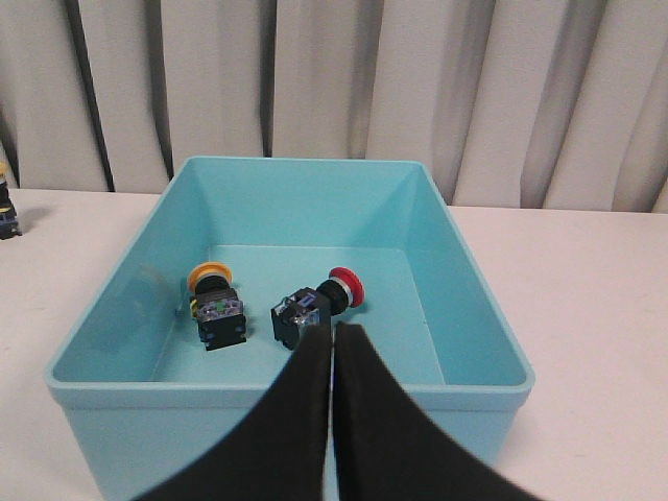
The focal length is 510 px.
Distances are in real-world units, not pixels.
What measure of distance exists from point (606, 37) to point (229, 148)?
45.5cm

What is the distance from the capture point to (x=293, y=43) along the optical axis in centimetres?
56.9

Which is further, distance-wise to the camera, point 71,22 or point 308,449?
point 71,22

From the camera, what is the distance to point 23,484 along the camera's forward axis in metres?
0.311

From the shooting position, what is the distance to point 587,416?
1.247 feet

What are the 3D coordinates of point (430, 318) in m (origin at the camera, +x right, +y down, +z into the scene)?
(0.089, 0.071, 0.455)

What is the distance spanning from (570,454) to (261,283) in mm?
295

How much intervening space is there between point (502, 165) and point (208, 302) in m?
0.429

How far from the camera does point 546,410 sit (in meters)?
0.382

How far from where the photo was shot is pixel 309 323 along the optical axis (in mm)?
405

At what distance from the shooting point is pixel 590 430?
14.54 inches

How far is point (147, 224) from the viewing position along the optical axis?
0.385m

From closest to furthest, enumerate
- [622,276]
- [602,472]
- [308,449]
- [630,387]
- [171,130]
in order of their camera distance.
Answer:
[308,449], [602,472], [630,387], [622,276], [171,130]

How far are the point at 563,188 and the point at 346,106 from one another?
1.011 ft

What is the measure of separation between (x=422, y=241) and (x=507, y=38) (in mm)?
263

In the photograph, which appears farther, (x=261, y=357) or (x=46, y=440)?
(x=261, y=357)

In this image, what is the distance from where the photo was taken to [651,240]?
2.105ft

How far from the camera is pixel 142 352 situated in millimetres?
362

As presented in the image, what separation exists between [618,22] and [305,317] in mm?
479

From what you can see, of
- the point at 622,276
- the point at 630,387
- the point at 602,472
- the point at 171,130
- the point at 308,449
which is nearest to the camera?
the point at 308,449

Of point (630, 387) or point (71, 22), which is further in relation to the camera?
point (71, 22)

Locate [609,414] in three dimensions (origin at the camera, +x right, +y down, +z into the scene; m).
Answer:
(0.207, 0.132, 0.386)

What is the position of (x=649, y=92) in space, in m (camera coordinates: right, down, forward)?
(0.380, -0.173, 0.617)
